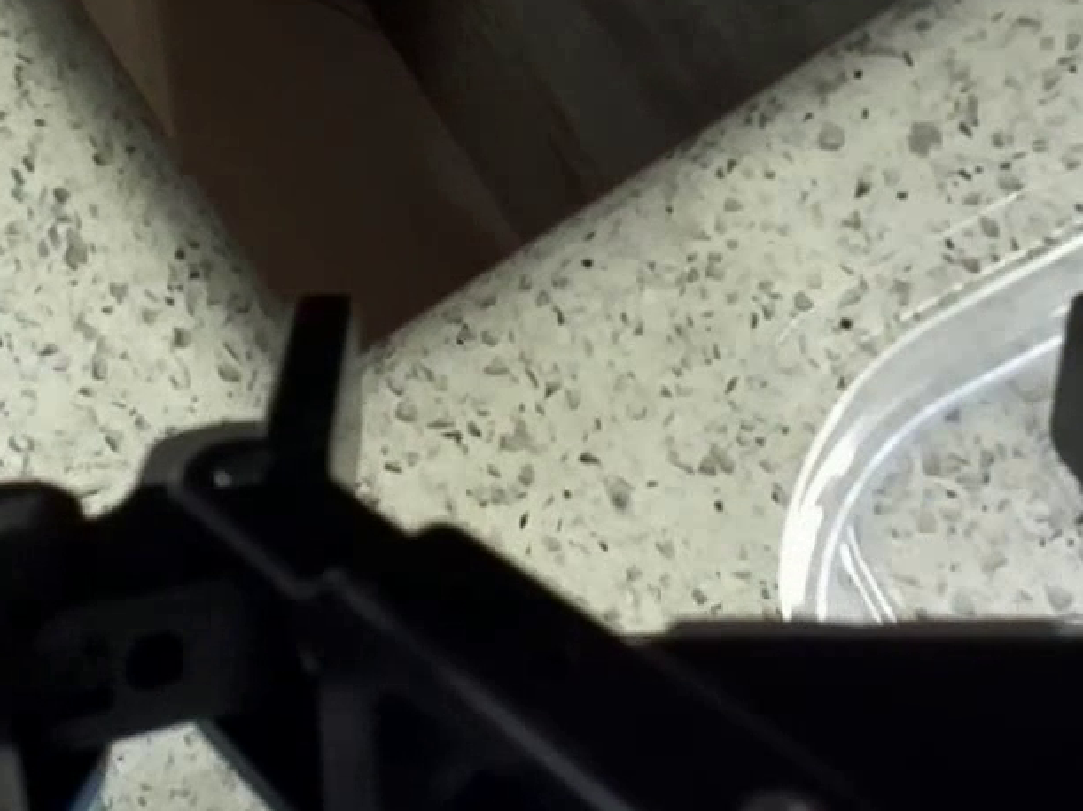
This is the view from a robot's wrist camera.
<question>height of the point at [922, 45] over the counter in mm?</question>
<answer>Its height is 0 mm.</answer>
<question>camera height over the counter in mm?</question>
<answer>It's 244 mm up.</answer>
